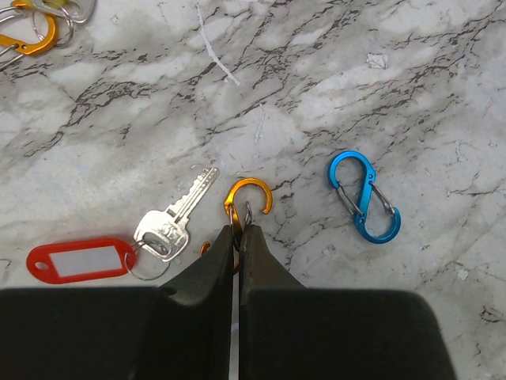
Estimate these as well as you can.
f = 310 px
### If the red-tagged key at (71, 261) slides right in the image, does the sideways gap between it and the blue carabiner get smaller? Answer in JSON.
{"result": "yes"}

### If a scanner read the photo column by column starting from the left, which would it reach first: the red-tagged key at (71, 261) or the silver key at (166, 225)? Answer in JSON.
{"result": "the red-tagged key"}

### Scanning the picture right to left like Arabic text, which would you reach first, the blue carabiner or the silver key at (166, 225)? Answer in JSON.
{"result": "the blue carabiner"}

